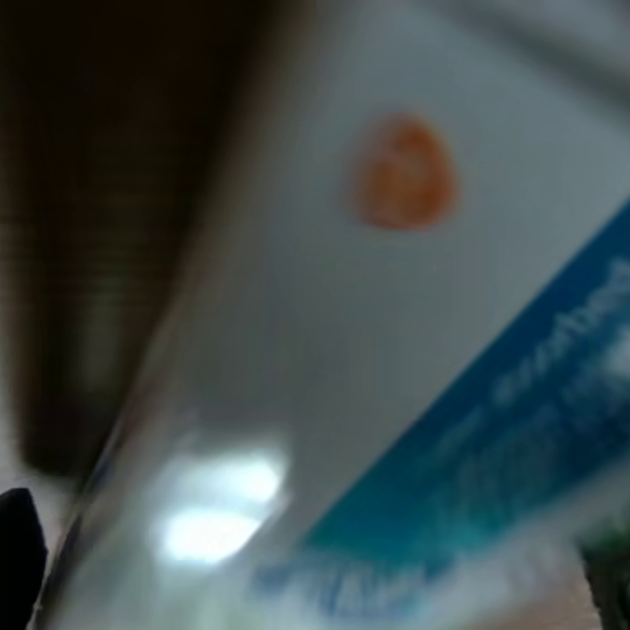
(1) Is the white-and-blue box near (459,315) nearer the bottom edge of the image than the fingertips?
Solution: no
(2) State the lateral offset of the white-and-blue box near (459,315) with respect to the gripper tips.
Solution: 0.020m right
